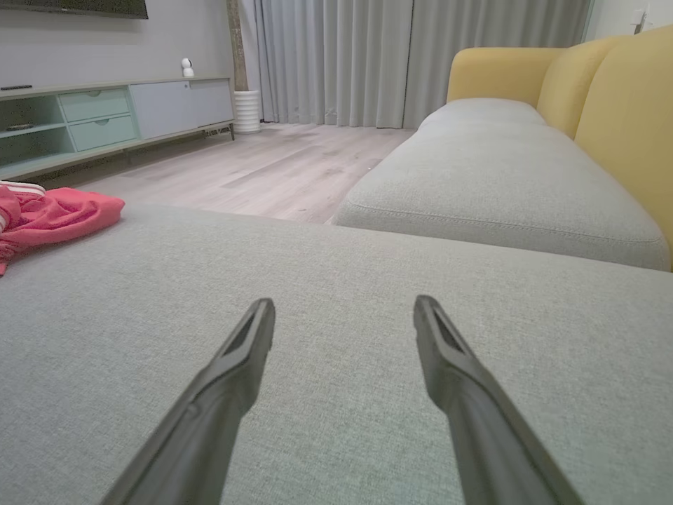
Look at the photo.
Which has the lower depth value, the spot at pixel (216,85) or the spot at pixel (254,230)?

spot at pixel (254,230)

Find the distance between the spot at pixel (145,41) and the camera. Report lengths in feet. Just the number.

8.2

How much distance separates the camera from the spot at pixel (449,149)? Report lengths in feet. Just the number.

2.9

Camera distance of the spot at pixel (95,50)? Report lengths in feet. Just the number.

7.1

